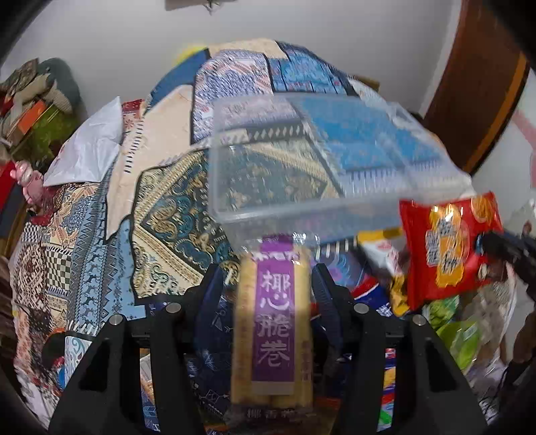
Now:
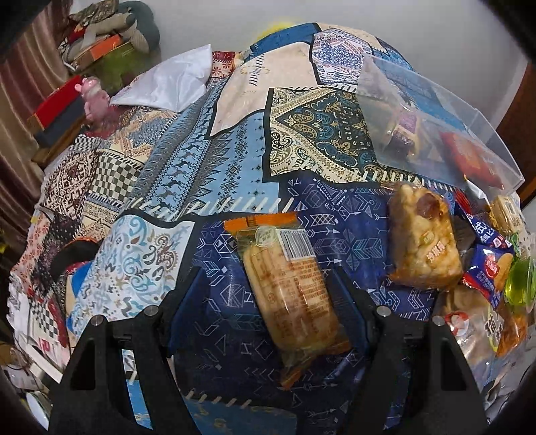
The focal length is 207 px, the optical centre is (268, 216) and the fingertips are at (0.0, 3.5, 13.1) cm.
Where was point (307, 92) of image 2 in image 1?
[174, 167]
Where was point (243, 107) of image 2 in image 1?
[121, 207]
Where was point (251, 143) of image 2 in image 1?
[125, 258]
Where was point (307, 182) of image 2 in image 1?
[160, 307]
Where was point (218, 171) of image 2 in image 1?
[110, 290]
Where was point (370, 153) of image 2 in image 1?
[226, 245]
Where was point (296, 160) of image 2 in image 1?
[150, 283]
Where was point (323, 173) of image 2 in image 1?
[176, 288]
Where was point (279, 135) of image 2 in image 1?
[139, 251]
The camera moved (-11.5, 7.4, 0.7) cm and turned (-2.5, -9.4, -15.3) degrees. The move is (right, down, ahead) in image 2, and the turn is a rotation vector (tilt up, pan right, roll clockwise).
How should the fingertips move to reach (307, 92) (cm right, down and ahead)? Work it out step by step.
Match in image 1: (174, 167)
Lens distortion: too large to triangulate
Depth by eye ≈ 24.2 cm
Right of the camera ≈ 5.3 cm
Down from the camera ≈ -16.8 cm
From the fingertips = (right, down, depth) - fingertips = (5.3, -16.8, 24.2) - (0.0, 3.5, 13.1) = (5.3, -20.3, 11.1) cm
Between the fingers? no
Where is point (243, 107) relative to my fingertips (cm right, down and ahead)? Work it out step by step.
Match in image 1: (121, 207)
Lens distortion: too large to triangulate
Depth by eye ≈ 23.8 cm
Right of the camera ≈ -3.2 cm
Down from the camera ≈ -13.9 cm
From the fingertips = (right, down, depth) - fingertips = (-3.2, -13.9, 23.8) - (0.0, 3.5, 13.1) = (-3.2, -17.4, 10.7) cm
Between the fingers? no
